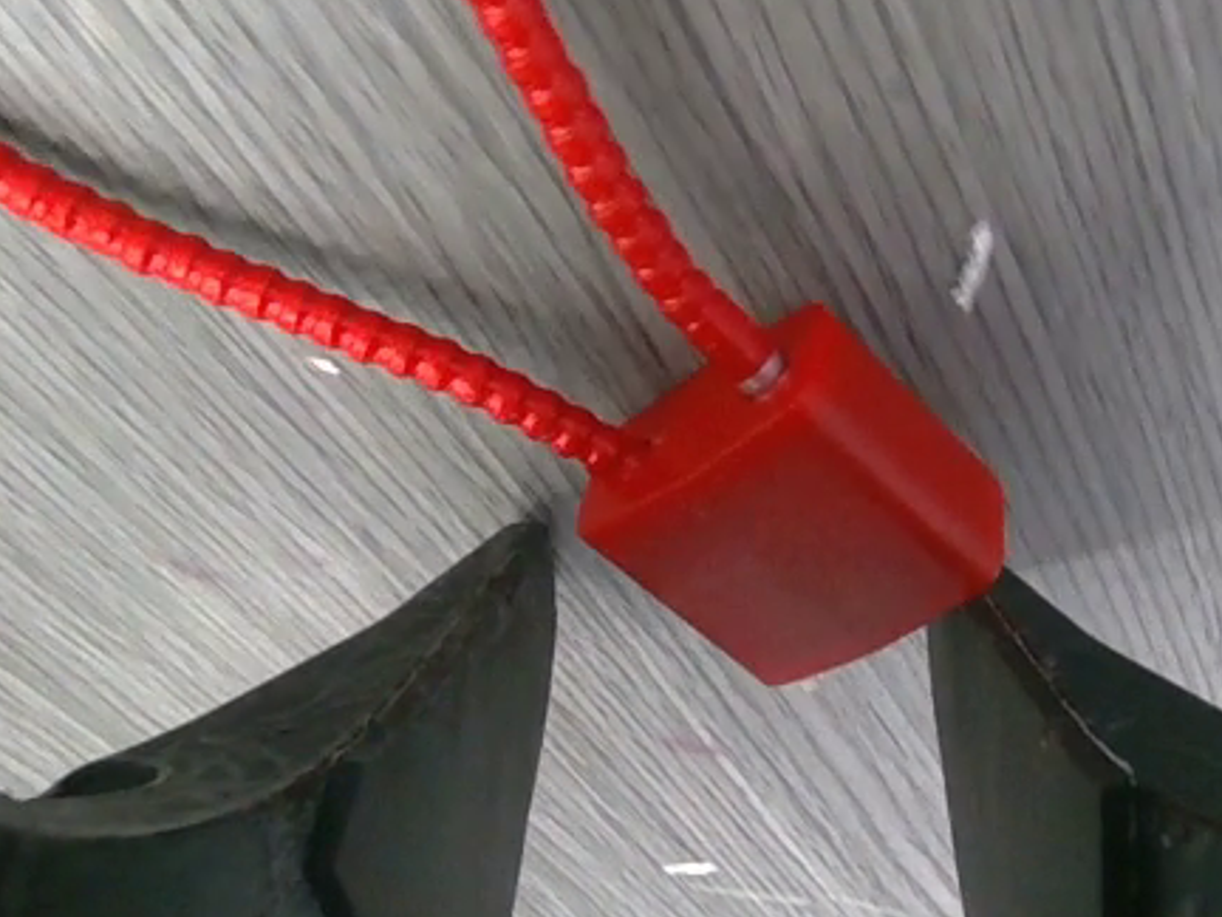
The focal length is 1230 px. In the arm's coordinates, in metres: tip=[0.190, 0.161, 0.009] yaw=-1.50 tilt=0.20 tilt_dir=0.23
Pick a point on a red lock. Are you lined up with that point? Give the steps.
Red lock: pixel (801, 513)
Spot straight below the gripper: (737, 555)
Offset right in the image: about 0.008 m
Offset up in the image: about 0.025 m
Image right, in the arm's axes = (cos(yaw), sin(yaw)) = (cos(-1.50), sin(-1.50)) = (0.071, -0.997)
Image up, in the arm's axes = (-sin(yaw), cos(yaw)) = (0.997, 0.071)
Move = offset right * image right + offset up * image up = 0.008 * (0.071, -0.997) + 0.025 * (0.997, 0.071) = (0.025, -0.006) m
Goal = tip + move = (0.190, 0.161) + (0.025, -0.006) = (0.215, 0.155) m
Length of the move = sqrt(0.025^2 + (-0.006)^2) = 0.026 m
Lined up (within 0.02 m)? 0.026 >= 0.02, so no
